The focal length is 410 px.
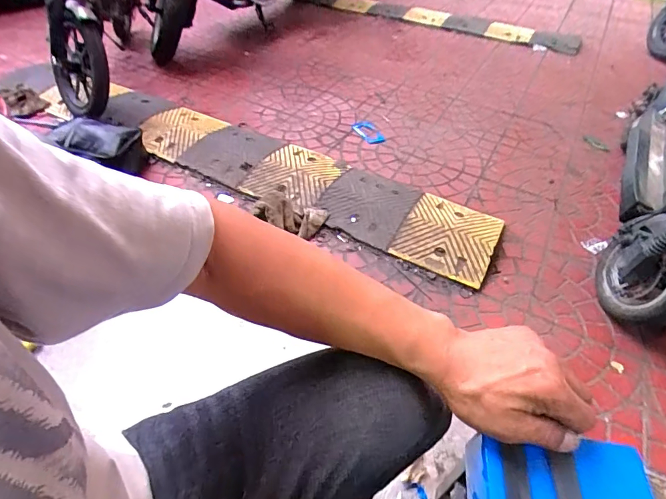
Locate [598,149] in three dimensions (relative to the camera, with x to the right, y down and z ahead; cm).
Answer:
(99.7, -37.8, 153.9)

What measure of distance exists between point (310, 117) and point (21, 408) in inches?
58.76

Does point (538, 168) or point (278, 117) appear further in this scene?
point (278, 117)

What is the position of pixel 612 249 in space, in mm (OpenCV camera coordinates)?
(678, 1, 995)

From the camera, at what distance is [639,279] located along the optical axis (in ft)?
2.958

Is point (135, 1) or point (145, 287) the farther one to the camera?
point (135, 1)

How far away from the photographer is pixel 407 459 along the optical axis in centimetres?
40.7

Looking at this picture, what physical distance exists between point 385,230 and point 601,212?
0.717m

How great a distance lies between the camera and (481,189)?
1335 millimetres

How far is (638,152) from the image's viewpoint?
3.768ft

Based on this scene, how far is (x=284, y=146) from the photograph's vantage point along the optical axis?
4.580 feet

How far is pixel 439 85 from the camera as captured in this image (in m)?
1.937

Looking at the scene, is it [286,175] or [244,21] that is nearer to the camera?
[286,175]

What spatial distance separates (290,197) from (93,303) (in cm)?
92.7

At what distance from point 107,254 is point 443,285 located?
34.87 inches

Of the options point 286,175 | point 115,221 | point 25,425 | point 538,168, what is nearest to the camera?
point 25,425

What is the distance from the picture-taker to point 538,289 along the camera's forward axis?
3.393 feet

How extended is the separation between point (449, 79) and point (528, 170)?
732 mm

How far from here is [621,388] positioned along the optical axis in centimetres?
85.9

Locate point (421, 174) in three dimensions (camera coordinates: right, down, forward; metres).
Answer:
(0.293, -0.250, 1.361)

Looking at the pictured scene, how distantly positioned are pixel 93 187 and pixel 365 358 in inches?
10.31

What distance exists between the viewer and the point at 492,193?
4.321ft

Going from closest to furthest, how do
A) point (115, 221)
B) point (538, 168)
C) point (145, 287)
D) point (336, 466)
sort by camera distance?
point (115, 221)
point (145, 287)
point (336, 466)
point (538, 168)
